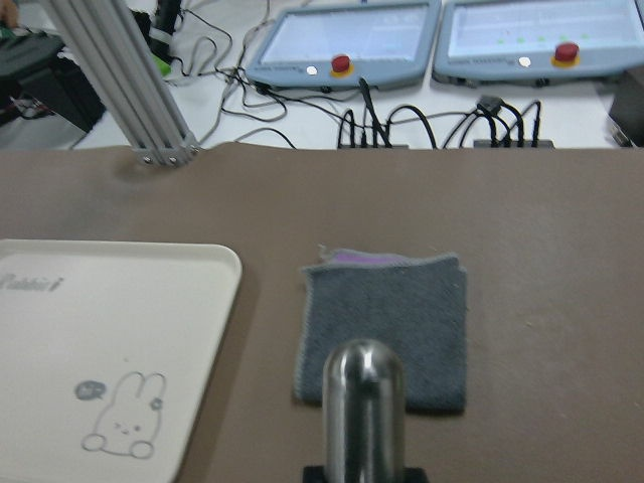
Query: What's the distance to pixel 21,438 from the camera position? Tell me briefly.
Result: It's 36.0 cm away.
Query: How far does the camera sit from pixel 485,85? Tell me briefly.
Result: The depth is 65.2 cm.
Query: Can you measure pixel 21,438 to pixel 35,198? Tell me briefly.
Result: Close to 28.2 cm.
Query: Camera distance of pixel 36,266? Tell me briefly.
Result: Roughly 46.7 cm.
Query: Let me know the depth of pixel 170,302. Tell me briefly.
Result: It's 40.8 cm away.
